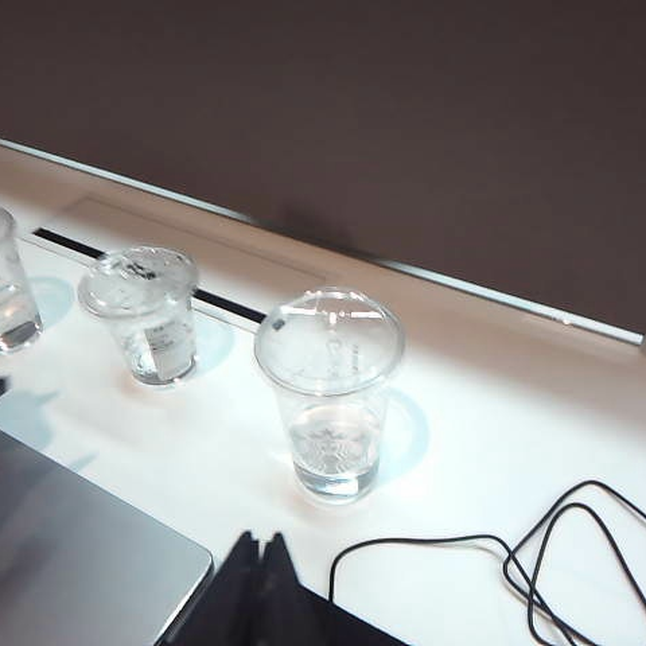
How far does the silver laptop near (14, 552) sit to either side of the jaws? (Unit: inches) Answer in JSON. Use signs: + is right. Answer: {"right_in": -8.2}
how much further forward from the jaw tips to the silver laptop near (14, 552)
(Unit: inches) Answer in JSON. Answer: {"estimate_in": 8.3}
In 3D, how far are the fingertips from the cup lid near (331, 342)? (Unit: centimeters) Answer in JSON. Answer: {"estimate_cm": 28.8}
